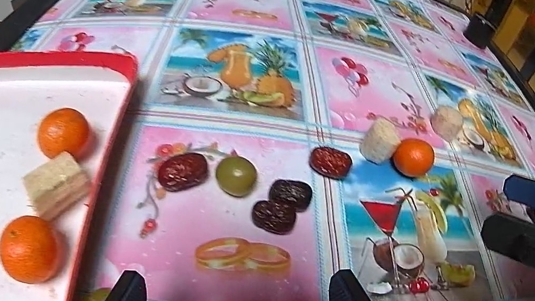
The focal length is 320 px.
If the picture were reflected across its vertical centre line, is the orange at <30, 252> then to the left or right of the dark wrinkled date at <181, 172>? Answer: right
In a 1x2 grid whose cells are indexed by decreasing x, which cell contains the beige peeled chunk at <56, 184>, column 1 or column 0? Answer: column 1
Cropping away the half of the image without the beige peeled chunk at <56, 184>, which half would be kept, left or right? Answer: left
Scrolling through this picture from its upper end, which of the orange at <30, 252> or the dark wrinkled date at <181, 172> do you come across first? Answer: the dark wrinkled date
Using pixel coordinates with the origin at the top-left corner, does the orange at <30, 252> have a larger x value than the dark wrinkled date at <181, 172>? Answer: no
